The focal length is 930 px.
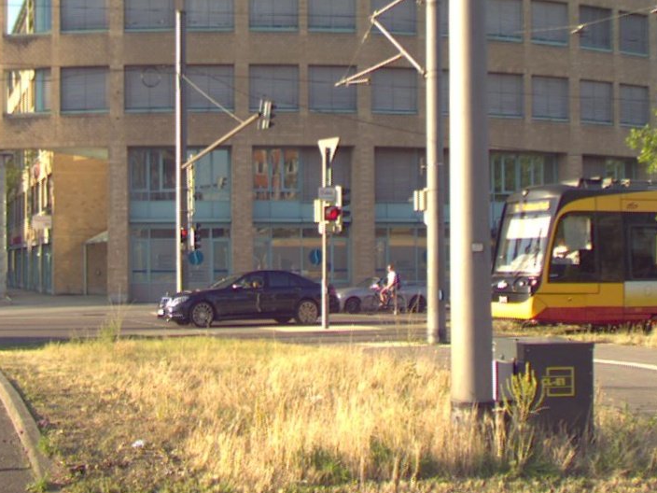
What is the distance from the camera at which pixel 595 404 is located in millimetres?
7307

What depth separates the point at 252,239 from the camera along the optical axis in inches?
1607

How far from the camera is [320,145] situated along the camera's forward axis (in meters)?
41.7

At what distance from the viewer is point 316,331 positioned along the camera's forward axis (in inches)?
902

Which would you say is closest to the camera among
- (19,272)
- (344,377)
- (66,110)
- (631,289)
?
(344,377)

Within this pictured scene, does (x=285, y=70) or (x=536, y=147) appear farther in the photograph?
(x=536, y=147)

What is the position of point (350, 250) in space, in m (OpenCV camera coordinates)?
(0.87, 0.17, 42.67)

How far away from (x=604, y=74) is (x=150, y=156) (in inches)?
890

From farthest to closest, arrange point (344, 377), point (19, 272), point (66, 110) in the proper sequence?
1. point (19, 272)
2. point (66, 110)
3. point (344, 377)

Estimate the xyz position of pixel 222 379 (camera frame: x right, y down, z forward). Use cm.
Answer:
(-127, 153, 1097)

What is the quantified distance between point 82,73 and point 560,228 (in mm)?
25217

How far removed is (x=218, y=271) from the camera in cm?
4133

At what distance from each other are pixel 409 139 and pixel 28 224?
29307 mm

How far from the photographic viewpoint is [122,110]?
40114 mm

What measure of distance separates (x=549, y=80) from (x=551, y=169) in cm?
436

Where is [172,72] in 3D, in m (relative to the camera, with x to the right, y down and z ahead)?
(-6.93, -7.46, 40.54)

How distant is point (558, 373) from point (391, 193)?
36231 mm

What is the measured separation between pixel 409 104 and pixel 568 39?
361 inches

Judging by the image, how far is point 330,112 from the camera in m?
41.9

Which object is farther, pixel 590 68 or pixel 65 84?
pixel 590 68

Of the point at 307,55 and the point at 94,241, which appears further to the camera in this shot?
the point at 94,241

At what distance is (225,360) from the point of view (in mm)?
13580

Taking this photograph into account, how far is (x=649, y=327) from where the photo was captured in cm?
1889
